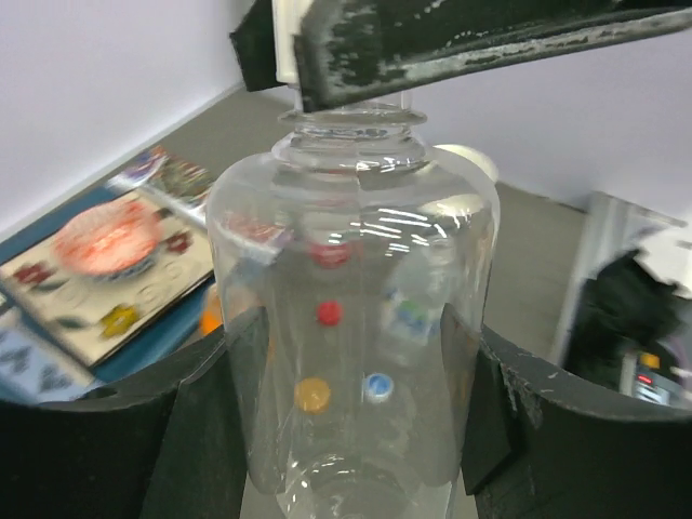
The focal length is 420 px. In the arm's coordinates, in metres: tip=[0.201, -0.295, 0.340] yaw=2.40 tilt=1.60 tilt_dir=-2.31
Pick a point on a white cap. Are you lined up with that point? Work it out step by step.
White cap: at (284, 18)
Going straight down, the gripper lands at: (354, 314)
Offset right in the image ~ -0.017 m
Offset up in the image ~ -0.006 m (measured parallel to the ground, though from here the point appears above the landing spot)
Image right, in the arm's axes = (cos(yaw), sin(yaw)) = (cos(2.40), sin(2.40)) = (-0.737, 0.675)
Image up, in the arm's axes = (-sin(yaw), cos(yaw)) = (-0.675, -0.737)
Move = offset right * image right + offset up * image up = -0.017 * (-0.737, 0.675) + (-0.006) * (-0.675, -0.737) = (0.017, -0.007) m
Target = tip + move = (0.201, -0.295) + (0.017, -0.007) = (0.218, -0.302) m
Distance to move = sqrt(0.017**2 + (-0.007)**2) = 0.018 m
Lined up (within 0.02 m)? 0.018 < 0.02, so yes
